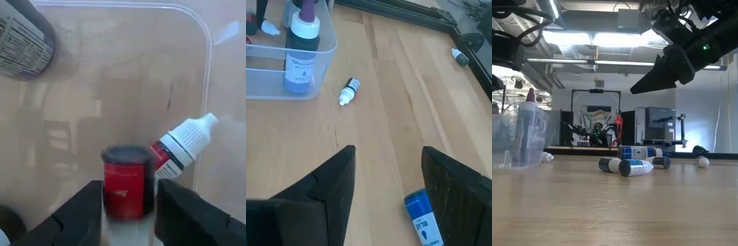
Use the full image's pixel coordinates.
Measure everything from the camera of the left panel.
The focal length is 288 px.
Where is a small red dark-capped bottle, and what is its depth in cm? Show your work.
Pixel: (127, 185)
Edges: (127, 146), (131, 219)
Size in pixels = √((131 - 127)² + (219 - 146)²) = 73 px
Actual size ≈ 2.6 cm
Depth = focal length × actual size / size in pixels = 288 × 2.6 / 73 = 10.3 cm
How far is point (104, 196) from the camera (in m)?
0.103
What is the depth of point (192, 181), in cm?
15.0
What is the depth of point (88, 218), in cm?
7.3
